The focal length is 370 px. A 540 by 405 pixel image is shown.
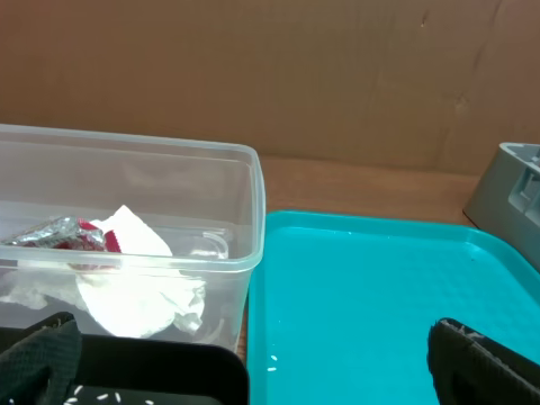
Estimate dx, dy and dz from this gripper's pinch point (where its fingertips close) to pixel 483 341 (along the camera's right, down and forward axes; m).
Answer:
(0.050, -0.004, -0.016)

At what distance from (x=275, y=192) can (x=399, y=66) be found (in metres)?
0.273

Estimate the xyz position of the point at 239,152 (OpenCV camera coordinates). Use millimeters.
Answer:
(-31, -49, 358)

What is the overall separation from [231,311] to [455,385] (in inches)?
7.11

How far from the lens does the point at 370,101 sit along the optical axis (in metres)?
0.583

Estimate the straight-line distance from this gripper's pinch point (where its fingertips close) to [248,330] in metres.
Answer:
0.204

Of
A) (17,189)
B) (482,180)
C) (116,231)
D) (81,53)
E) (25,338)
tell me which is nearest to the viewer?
(25,338)

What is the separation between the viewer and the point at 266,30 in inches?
20.72

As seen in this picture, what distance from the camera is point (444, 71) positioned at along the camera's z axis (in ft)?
1.843

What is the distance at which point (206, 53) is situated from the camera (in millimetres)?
541

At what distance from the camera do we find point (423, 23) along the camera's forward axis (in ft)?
1.728

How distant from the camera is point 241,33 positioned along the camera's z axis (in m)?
0.527

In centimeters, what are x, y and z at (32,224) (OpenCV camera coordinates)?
(-25.1, 2.3, 37.5)

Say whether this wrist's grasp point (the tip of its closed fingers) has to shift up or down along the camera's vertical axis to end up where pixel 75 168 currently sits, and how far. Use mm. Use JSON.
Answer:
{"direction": "up", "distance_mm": 69}

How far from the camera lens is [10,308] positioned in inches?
10.22

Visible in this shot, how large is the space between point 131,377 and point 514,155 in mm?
477

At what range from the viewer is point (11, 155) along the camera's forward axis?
34.7 centimetres

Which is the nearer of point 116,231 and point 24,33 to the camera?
point 116,231

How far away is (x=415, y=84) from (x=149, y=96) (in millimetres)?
417

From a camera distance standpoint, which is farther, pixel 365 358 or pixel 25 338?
pixel 365 358

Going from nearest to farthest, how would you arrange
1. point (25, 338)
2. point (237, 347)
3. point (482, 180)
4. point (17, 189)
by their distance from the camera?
point (25, 338) < point (237, 347) < point (17, 189) < point (482, 180)

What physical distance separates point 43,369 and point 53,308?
0.227 meters

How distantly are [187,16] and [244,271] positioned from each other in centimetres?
44.1

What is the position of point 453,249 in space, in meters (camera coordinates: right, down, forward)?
(0.217, 0.055, 0.438)

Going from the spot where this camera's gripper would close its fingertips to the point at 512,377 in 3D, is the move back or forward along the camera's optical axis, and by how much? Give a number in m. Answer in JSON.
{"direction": "back", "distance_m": 0.027}

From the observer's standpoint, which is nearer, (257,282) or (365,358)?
(365,358)

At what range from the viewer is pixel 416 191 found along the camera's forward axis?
22.38 inches
